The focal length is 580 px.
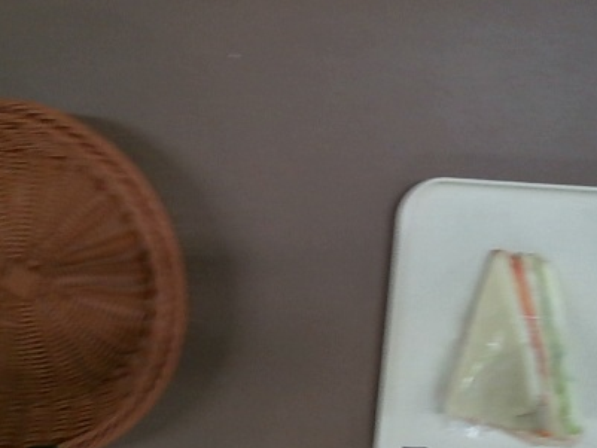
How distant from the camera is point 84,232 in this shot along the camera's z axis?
46.5 cm

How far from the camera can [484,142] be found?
46.0cm

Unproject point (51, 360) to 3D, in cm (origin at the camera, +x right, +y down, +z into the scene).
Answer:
(-21.3, 11.8, 48.0)

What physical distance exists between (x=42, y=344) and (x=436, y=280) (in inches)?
13.24

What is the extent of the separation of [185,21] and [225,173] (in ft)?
0.40

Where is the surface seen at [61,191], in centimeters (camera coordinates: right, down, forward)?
(-19.1, -2.6, 46.2)

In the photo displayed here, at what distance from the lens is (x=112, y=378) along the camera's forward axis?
0.47 metres

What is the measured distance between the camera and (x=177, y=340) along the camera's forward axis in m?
0.43

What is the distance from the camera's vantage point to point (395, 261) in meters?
0.47

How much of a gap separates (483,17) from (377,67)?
0.09 metres

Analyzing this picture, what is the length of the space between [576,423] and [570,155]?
0.22 meters

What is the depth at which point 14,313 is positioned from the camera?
478mm

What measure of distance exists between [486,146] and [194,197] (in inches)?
9.24

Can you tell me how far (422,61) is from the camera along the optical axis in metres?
0.46

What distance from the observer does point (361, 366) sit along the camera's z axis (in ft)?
1.59

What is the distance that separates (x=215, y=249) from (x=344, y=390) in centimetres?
16.4

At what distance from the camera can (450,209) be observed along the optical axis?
1.523 feet

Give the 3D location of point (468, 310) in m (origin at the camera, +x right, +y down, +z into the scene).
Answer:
(0.139, 0.071, 0.473)
